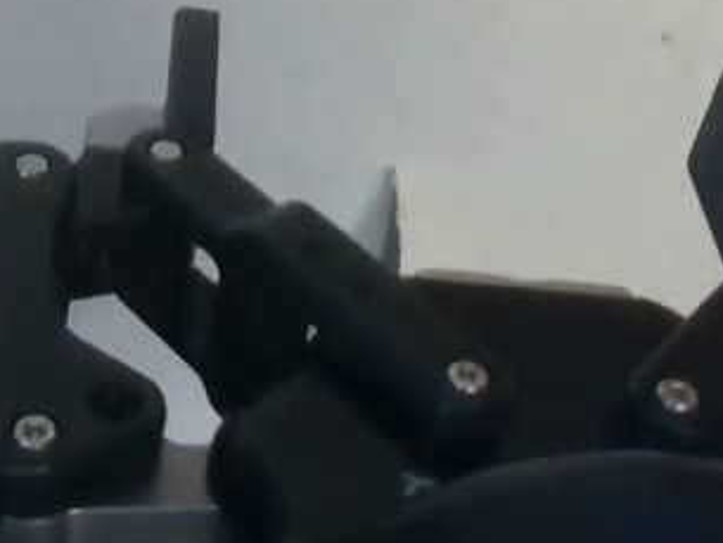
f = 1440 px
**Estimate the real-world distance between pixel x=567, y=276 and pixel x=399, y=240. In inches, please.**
2.6 in

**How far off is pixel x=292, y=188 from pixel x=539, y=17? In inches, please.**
4.1 in

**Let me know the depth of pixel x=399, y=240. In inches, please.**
20.1 in

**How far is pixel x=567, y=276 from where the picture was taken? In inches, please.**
21.0 in

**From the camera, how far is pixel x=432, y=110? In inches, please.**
19.3 in

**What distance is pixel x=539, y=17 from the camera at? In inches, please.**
18.5 in

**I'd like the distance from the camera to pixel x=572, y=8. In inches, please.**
18.4 in

